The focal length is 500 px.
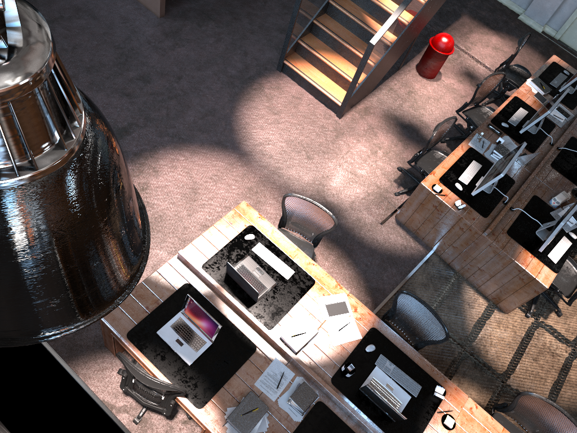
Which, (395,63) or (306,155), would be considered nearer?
(306,155)

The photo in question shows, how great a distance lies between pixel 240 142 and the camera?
6.33 metres

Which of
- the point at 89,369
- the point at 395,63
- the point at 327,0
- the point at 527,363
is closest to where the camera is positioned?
the point at 89,369

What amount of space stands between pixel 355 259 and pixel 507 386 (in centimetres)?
212

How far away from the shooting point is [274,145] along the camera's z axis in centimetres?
643

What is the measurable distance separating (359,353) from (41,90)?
13.4 feet

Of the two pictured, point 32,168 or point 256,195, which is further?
point 256,195

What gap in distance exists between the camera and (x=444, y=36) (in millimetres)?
7490

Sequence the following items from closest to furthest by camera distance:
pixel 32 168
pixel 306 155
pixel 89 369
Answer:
pixel 32 168
pixel 89 369
pixel 306 155

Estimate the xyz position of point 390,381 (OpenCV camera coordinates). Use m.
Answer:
(0.87, 1.41, 4.26)

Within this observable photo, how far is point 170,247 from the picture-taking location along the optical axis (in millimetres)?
5309

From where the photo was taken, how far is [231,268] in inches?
167

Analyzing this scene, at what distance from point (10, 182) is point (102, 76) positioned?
6307 millimetres

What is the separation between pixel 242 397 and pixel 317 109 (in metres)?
4.29

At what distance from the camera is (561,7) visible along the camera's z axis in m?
9.31

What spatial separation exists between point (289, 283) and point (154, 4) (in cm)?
483

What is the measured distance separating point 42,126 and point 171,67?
6509mm

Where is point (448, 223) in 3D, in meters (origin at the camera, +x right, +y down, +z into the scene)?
(1.84, 0.08, 5.73)

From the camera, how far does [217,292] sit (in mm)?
4351

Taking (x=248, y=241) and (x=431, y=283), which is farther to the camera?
(x=431, y=283)

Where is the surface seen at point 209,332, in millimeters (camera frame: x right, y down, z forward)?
(-635, 935, 4036)

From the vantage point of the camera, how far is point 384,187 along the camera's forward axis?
6.50 metres

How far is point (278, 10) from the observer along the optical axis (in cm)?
802
